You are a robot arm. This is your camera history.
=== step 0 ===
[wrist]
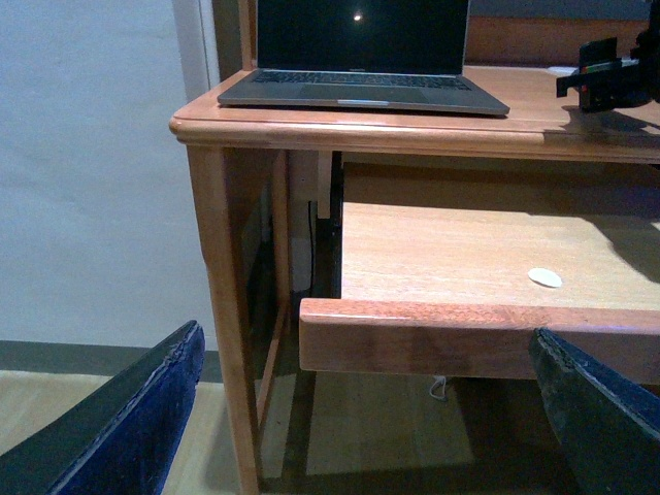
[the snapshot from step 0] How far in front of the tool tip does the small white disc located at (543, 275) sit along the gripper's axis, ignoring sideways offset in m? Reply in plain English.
Looking down the gripper's axis, the fingertips are behind the small white disc located at (543, 275) by 0.188 m.
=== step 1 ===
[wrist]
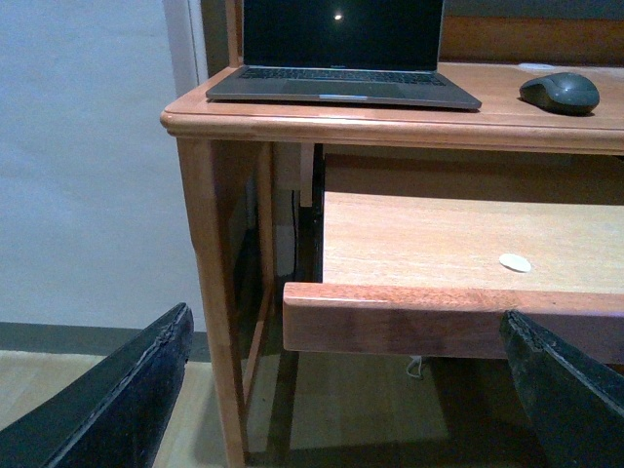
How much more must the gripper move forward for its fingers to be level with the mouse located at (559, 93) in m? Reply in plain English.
Along the gripper's pointing direction, the mouse located at (559, 93) lies ahead of the fingertips by 0.354 m.
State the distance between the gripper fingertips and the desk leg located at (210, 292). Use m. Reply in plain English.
The separation between the fingertips and the desk leg located at (210, 292) measures 0.434 m.
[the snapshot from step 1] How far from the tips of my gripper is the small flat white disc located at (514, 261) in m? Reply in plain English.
Measured at the fingertips, my distance to the small flat white disc located at (514, 261) is 0.265 m.
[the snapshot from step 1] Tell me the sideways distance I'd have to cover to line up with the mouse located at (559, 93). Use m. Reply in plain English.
To be in line with the mouse located at (559, 93), the fingertips should slide 0.254 m right.
